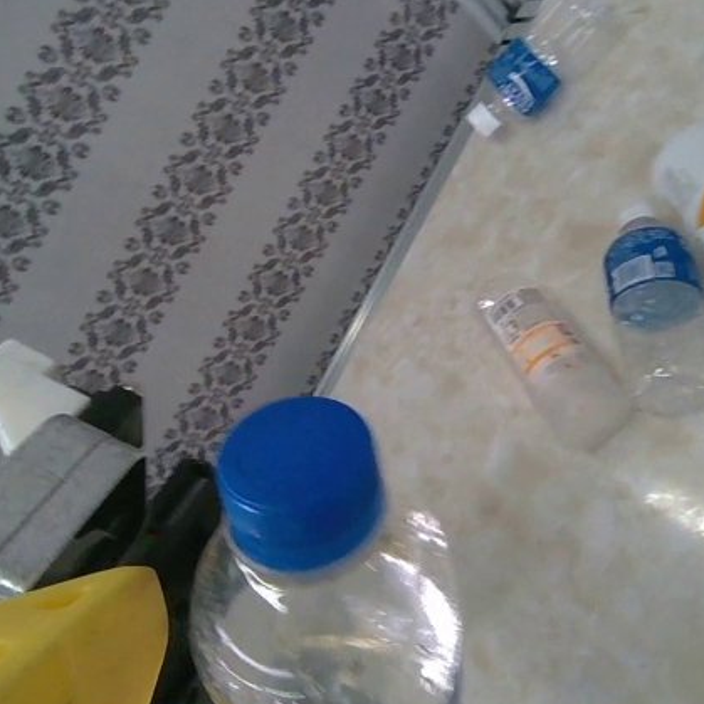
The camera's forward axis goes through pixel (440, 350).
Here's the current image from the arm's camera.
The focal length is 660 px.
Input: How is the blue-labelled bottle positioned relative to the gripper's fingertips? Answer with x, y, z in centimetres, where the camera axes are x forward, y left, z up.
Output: (34.4, -14.1, 8.4)
